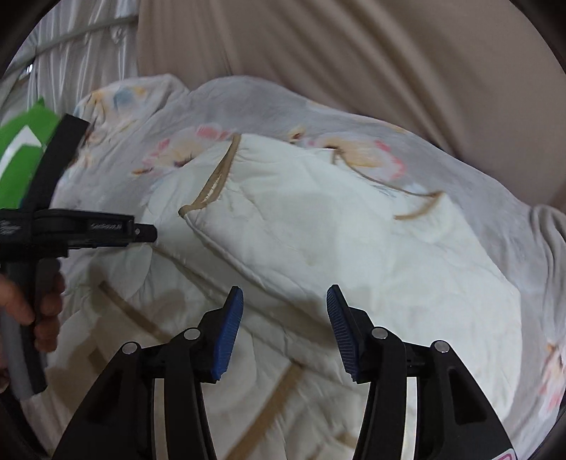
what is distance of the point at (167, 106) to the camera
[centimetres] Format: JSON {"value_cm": 49.4}
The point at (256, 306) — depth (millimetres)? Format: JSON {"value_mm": 166}
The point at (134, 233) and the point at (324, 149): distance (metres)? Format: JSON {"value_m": 0.291}
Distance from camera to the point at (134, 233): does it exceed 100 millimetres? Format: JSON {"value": true}
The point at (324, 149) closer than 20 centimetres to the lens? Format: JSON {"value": false}
